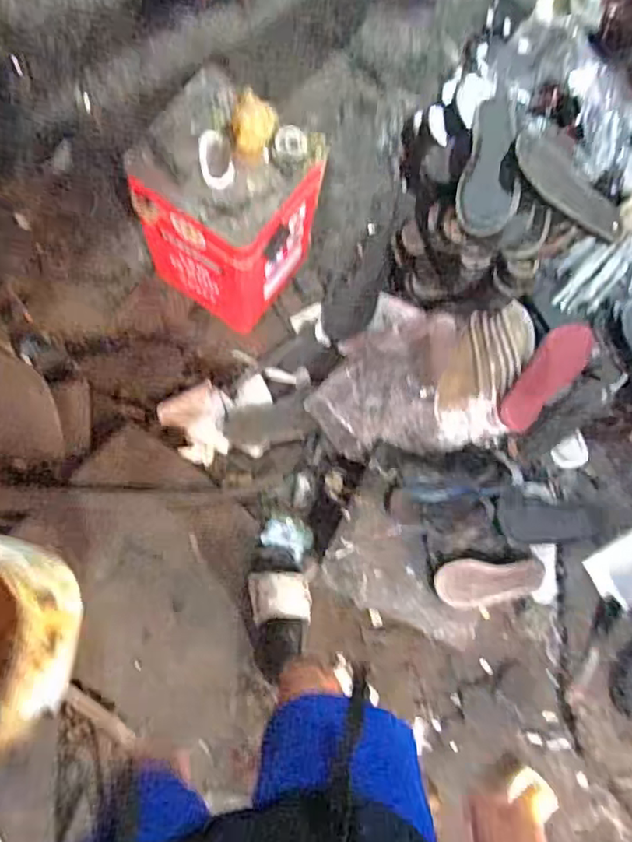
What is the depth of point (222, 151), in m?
0.932
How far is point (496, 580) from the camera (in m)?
1.240
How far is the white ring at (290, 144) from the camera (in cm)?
93.9
